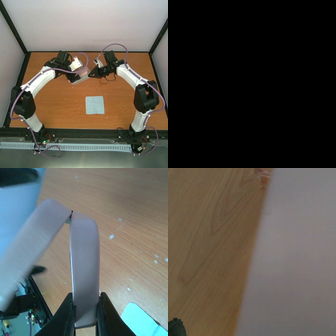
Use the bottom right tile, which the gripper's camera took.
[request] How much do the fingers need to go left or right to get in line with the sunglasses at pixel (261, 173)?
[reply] left by 22 mm
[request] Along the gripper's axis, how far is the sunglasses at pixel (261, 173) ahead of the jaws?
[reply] 275 mm
